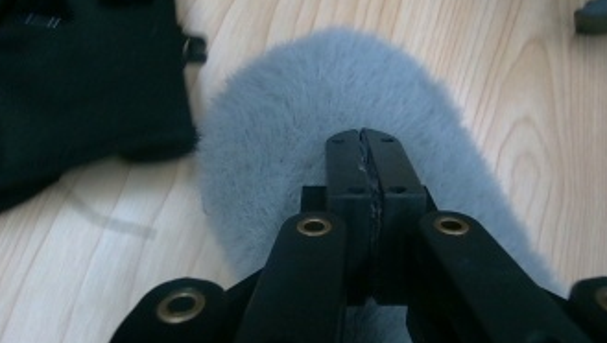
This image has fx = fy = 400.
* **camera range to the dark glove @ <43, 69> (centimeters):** 12
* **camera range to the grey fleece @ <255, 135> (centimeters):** 12
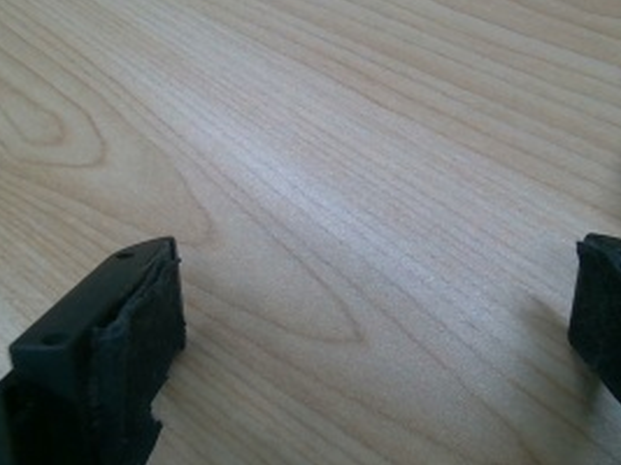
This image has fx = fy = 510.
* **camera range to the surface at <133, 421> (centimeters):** 7
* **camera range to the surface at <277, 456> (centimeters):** 9
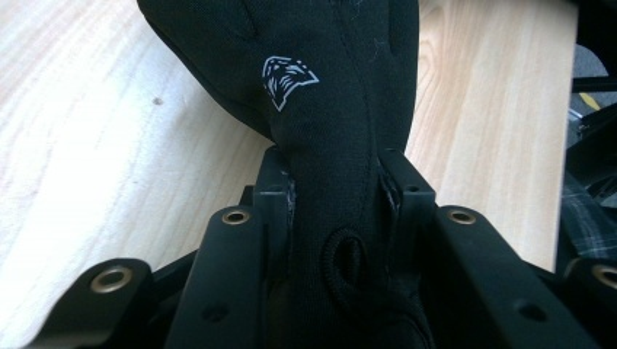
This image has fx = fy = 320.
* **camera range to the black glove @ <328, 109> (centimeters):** 9
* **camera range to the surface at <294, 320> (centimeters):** 8
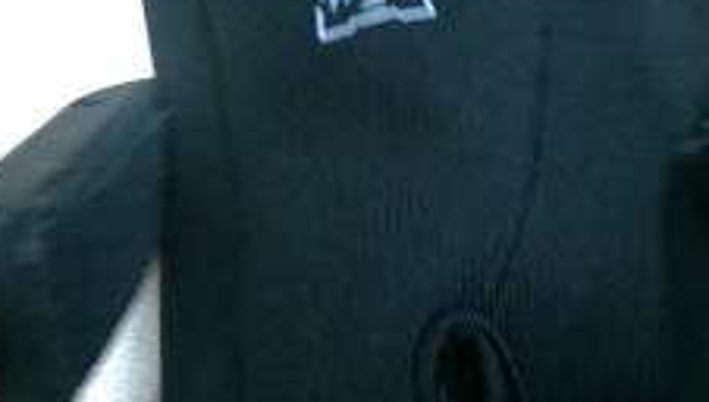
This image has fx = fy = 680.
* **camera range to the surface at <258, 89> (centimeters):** 10
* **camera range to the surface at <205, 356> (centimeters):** 9
